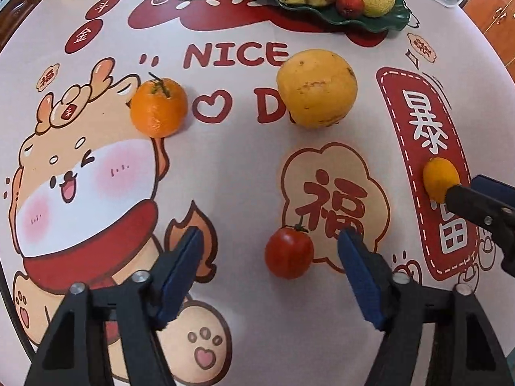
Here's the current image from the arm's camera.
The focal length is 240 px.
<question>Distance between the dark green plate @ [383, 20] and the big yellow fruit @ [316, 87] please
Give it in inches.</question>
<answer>7.9 in</answer>
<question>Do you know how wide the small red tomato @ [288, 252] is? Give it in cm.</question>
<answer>2.8 cm</answer>
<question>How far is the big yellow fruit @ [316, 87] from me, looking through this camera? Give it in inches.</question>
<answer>4.9 in</answer>
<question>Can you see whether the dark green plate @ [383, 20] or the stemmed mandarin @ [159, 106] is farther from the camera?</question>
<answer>The dark green plate</answer>
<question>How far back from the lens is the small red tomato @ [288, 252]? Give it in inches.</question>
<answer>4.6 in</answer>
